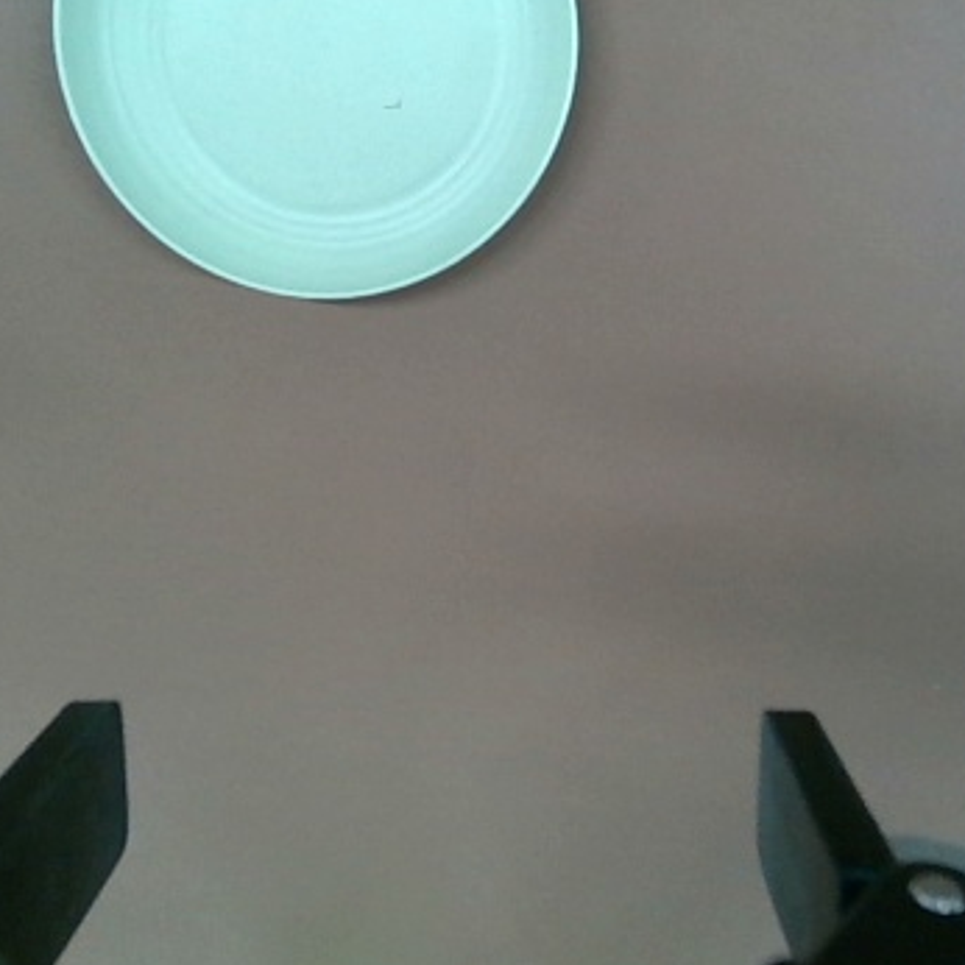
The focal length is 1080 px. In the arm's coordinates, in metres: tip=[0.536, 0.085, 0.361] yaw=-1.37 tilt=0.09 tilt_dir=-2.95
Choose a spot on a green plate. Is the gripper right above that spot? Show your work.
Green plate: pixel (313, 18)
Spot straight below the gripper: (493, 307)
Error right in the picture ≈ -0.078 m
Error up in the picture ≈ 0.134 m
Picture right, in the arm's axes = (cos(yaw), sin(yaw)) = (cos(-1.37), sin(-1.37)) = (0.199, -0.980)
Picture up, in the arm's axes = (-sin(yaw), cos(yaw)) = (0.980, 0.199)
Move = error right · picture right + error up · picture up = -0.078 · (0.199, -0.980) + 0.134 · (0.980, 0.199) = (0.116, 0.103) m
Goal = tip + move = (0.536, 0.085) + (0.116, 0.103) = (0.652, 0.188) m
Distance to move = √(0.116² + 0.103²) = 0.155 m
Lined up (within 0.02 m)? 0.155 ≥ 0.02, so no
